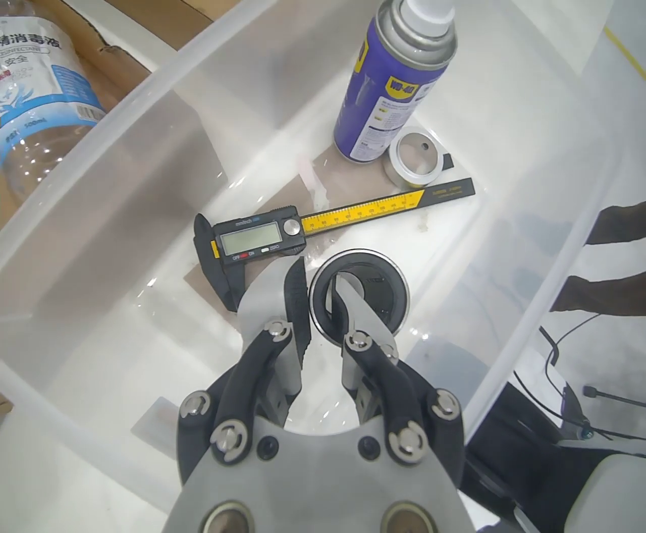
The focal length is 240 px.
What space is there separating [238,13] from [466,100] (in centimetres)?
17.4

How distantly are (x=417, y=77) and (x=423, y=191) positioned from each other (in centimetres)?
10.2

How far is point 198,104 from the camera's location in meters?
0.102

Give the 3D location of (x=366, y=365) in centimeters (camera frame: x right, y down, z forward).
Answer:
(1.6, 3.0, 8.3)

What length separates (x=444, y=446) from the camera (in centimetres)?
6.2

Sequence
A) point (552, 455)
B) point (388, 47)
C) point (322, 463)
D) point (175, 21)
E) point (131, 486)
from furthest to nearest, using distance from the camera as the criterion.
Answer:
point (552, 455) → point (175, 21) → point (388, 47) → point (131, 486) → point (322, 463)

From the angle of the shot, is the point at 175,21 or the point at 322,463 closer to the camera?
the point at 322,463

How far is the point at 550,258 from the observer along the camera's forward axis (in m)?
0.125

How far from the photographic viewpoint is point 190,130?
110mm

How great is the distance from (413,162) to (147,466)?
252mm

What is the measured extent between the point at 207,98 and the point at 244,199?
8.2cm

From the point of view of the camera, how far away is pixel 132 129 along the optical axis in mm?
85

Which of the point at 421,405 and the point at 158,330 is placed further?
the point at 158,330

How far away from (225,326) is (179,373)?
46 millimetres

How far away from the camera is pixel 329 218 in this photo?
18.5 cm

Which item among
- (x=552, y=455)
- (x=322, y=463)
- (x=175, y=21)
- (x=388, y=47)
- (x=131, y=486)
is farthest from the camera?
(x=552, y=455)

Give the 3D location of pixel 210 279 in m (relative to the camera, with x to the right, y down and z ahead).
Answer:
(-0.075, 0.001, 0.166)

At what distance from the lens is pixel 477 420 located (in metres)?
0.104

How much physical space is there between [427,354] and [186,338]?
19.1 centimetres

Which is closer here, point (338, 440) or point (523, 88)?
point (338, 440)

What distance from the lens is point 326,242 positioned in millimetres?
193

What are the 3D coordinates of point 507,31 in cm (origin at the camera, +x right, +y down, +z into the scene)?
(11.1, -14.5, 12.5)

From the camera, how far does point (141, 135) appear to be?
0.090 meters
